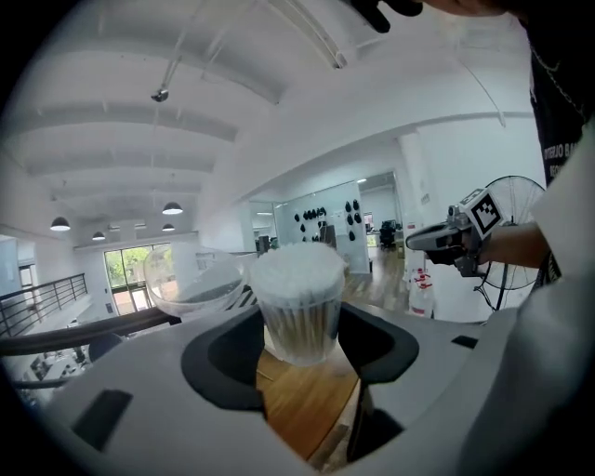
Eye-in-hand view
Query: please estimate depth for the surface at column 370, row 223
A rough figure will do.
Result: 621 centimetres.
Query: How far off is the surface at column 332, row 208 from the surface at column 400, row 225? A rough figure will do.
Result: 398 centimetres.
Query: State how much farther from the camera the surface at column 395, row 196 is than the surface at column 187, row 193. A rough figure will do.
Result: 110 centimetres.
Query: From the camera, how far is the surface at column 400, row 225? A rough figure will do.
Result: 538 centimetres.
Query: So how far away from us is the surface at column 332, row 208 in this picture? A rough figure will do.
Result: 363 centimetres.
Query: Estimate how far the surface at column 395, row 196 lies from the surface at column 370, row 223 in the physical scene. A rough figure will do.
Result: 168 centimetres.
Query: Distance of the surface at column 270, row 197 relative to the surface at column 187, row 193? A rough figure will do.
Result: 324 centimetres.
